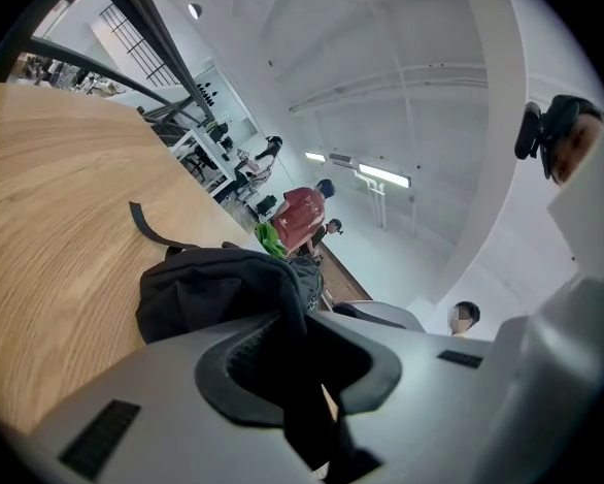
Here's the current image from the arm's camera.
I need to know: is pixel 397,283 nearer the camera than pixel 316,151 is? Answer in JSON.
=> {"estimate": true}
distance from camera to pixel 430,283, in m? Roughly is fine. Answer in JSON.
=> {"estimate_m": 2.5}
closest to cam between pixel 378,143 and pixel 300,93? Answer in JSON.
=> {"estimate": "pixel 378,143"}
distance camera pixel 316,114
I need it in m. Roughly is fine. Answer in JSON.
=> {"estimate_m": 3.7}
